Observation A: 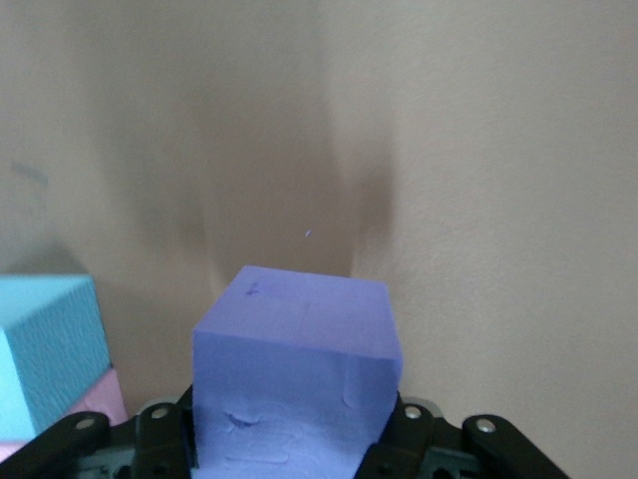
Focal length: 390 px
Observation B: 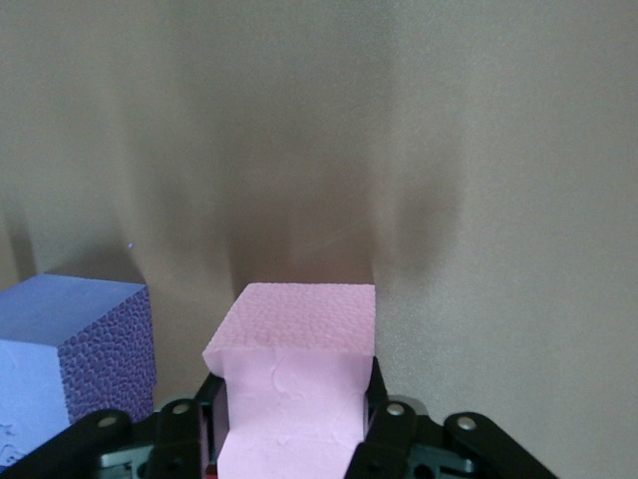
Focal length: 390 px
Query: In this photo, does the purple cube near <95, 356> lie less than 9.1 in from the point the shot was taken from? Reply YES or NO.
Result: YES.
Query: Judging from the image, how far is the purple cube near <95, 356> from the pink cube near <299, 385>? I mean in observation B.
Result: It's about 3.6 in.
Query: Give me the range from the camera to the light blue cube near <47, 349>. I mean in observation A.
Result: The light blue cube near <47, 349> sits about 7.2 in away.
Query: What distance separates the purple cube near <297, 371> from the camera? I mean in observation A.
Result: Roughly 4.1 in.
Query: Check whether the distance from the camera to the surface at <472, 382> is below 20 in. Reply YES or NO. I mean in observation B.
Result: YES.
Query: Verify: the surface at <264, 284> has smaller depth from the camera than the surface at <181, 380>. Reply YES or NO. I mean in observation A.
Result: YES.
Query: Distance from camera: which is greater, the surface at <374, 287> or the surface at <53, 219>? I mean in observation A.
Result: The surface at <53, 219> is further away.
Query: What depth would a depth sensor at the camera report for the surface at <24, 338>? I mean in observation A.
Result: Around 6.7 in.
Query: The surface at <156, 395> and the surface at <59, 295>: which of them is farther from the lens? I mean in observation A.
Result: The surface at <156, 395>.
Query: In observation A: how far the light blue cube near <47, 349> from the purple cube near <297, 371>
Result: Looks like 5.8 in.
